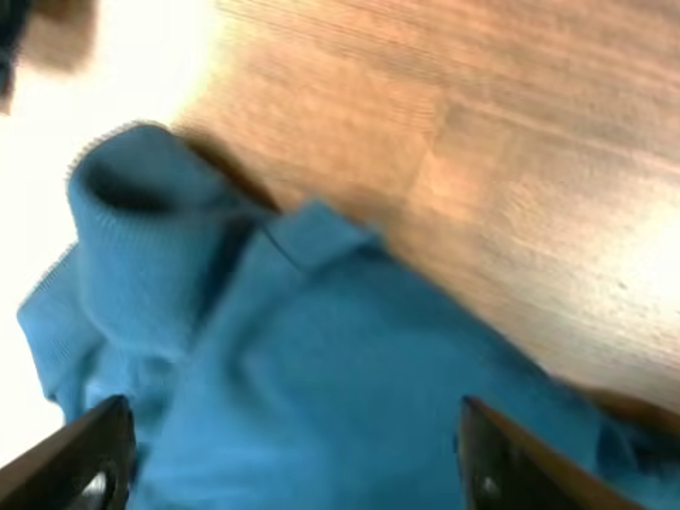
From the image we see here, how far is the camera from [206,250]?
154 millimetres

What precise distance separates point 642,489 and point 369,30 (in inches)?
8.19

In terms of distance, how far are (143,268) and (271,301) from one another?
0.05m

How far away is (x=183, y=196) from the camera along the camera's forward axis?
16.2cm

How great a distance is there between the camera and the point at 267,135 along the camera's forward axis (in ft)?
0.59

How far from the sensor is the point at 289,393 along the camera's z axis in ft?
0.57

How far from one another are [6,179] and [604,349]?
0.27m

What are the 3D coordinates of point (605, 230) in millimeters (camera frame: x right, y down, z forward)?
(110, -10, 200)

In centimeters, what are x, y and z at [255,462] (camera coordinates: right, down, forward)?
(-3.4, 8.4, 18.2)

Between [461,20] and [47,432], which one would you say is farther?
[47,432]

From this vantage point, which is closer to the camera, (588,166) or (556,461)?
(556,461)

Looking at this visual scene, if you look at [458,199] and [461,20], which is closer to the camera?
[461,20]

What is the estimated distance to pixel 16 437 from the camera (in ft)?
0.71

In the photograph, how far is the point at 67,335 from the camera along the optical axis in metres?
0.18

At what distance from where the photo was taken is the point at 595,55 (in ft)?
0.58

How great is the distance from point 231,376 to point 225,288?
0.03m

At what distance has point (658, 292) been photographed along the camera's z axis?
0.691ft
